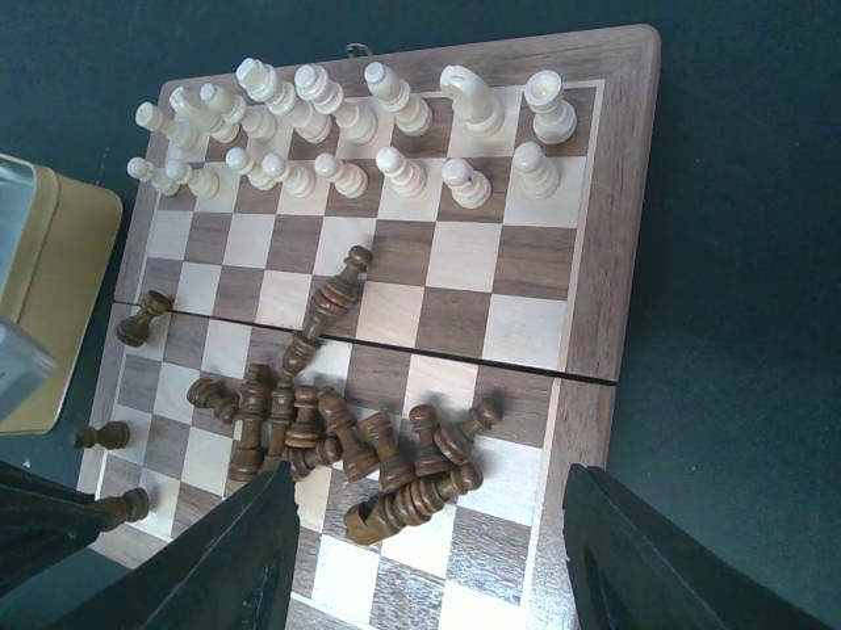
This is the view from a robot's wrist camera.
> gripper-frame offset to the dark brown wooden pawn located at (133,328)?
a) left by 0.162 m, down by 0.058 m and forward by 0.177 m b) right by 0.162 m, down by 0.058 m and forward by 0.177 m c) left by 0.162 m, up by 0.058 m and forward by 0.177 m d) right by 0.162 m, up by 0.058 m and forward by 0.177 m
a
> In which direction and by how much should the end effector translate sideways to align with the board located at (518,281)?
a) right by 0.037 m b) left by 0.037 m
a
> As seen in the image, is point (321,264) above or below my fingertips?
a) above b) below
a
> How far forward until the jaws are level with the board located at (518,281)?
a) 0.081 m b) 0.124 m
b
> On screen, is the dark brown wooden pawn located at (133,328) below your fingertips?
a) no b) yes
a
